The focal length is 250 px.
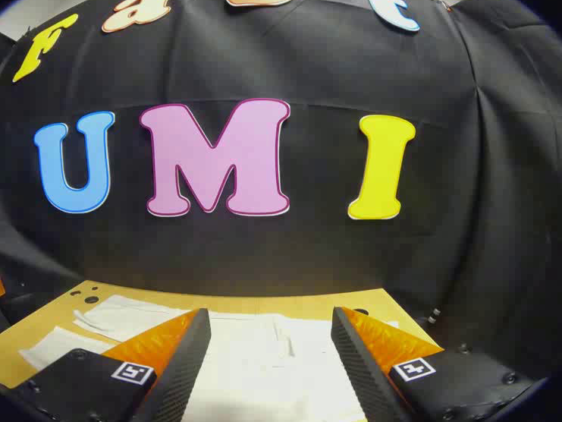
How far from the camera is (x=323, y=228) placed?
592 mm

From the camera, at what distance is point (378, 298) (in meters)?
0.671

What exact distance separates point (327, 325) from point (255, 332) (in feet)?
0.600

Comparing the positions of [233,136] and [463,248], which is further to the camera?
[463,248]

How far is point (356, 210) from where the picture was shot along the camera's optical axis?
1.882ft

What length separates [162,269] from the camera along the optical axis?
623 mm

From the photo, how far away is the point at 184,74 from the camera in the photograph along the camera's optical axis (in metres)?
0.447

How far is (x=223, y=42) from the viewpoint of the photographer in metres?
0.430

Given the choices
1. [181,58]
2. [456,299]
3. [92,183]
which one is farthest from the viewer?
[456,299]

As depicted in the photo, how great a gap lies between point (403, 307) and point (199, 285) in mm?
670

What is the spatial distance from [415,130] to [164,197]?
0.661 metres

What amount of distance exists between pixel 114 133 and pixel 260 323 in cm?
65.3

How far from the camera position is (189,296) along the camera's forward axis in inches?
26.83

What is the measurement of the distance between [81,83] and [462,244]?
4.144ft

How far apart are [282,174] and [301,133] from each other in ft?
0.371

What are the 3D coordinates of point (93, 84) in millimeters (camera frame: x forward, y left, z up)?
(411, 491, 381)

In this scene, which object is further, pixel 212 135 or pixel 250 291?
pixel 250 291

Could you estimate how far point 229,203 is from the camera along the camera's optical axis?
0.548 metres

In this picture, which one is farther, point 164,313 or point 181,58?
point 164,313

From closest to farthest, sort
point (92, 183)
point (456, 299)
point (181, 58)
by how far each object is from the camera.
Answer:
point (181, 58) → point (92, 183) → point (456, 299)

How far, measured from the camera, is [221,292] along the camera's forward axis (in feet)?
2.162

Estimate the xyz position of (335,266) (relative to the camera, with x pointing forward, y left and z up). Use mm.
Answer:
(648, -153, -176)

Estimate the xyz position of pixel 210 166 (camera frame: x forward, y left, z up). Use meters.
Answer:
(0.517, 0.157, 0.112)
